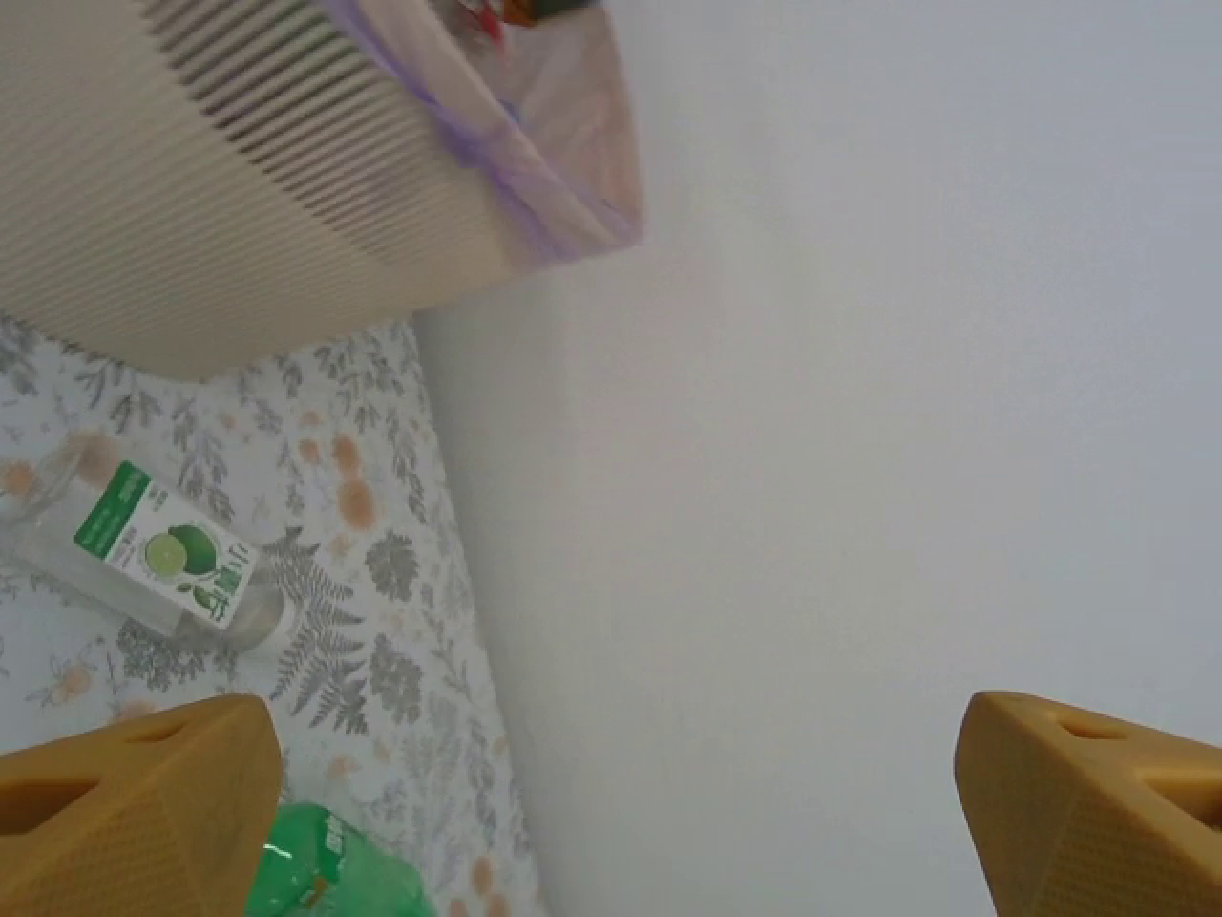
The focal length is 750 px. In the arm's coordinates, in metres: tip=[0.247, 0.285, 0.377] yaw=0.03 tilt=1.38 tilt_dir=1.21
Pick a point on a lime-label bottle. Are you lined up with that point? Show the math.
Lime-label bottle: at (163, 558)
Spot straight below the gripper: left of the picture
Gap right in the picture ≈ 0.107 m
Gap up in the picture ≈ 0.171 m
Picture right, in the arm's axes = (cos(yaw), sin(yaw)) = (cos(0.03), sin(0.03)) = (1.000, 0.030)
Picture up, in the arm's axes = (-sin(yaw), cos(yaw)) = (-0.030, 1.000)
Move = gap right × picture right + gap up × picture up = 0.107 × (1.000, 0.030) + 0.171 × (-0.030, 1.000) = (0.102, 0.174) m
Goal = tip + move = (0.247, 0.285) + (0.102, 0.174) = (0.349, 0.459) m
Length of the move = √(0.102² + 0.174²) = 0.202 m
Lined up (within 0.02 m)? 0.202 ≥ 0.02, so no
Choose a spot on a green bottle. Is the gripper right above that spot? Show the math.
Green bottle: at (335, 870)
Spot straight below the gripper: left of the picture
Gap right in the picture ≈ 0.260 m
Gap up in the picture ≈ 0.049 m
Picture right, in the arm's axes = (cos(yaw), sin(yaw)) = (cos(0.03), sin(0.03)) = (1.000, 0.030)
Picture up, in the arm's axes = (-sin(yaw), cos(yaw)) = (-0.030, 1.000)
Move = gap right × picture right + gap up × picture up = 0.260 × (1.000, 0.030) + 0.049 × (-0.030, 1.000) = (0.259, 0.057) m
Goal = tip + move = (0.247, 0.285) + (0.259, 0.057) = (0.506, 0.342) m
Length of the move = √(0.259² + 0.057²) = 0.265 m
Lined up (within 0.02 m)? 0.265 ≥ 0.02, so no
